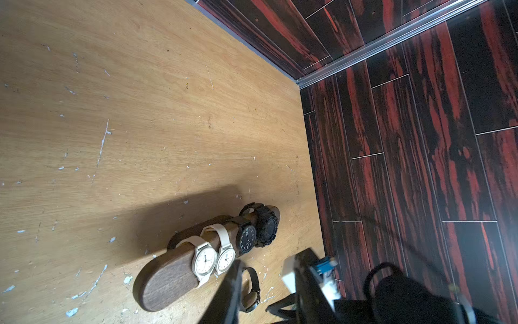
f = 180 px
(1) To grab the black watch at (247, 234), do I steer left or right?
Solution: left
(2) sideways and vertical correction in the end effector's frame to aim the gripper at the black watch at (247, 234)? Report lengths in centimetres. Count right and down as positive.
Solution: (-2.8, 13.6)
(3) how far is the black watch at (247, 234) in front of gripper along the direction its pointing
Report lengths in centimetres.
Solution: 14.8
